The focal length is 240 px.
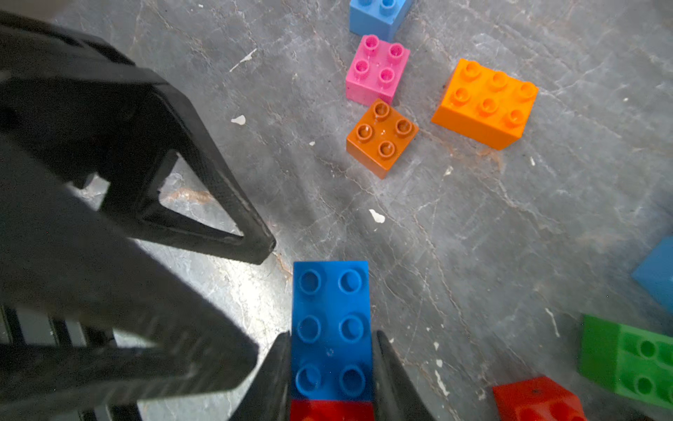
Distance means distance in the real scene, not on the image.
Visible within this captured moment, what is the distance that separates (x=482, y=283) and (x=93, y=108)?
193 mm

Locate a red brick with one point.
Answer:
[332,409]

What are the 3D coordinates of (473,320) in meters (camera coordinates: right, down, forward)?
(0.086, 0.062, 0.141)

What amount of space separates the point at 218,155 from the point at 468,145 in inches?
5.94

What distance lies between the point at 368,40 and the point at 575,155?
5.83 inches

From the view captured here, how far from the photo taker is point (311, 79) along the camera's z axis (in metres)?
0.170

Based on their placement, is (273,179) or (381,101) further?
(273,179)

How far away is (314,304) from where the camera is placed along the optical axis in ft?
0.307

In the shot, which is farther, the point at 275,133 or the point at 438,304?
the point at 275,133

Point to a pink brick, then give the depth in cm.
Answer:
(376, 68), 14.7 cm

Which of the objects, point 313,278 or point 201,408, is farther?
point 201,408

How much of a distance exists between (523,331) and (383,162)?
0.124 meters

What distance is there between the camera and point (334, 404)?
85 millimetres

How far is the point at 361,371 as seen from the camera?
0.279ft

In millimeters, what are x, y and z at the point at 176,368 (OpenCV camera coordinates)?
(-40, 39, 62)

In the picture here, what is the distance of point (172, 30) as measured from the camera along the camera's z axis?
0.603 ft

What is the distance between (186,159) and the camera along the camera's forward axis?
0.098m

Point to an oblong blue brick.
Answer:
(330, 302)

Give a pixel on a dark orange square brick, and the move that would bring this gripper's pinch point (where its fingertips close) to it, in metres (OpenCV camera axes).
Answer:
(381,136), offset (0.030, -0.091, 0.045)

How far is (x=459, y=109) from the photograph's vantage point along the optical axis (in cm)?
14.0

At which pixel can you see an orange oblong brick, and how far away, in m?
(487, 104), 0.137 m

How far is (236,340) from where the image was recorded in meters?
0.062
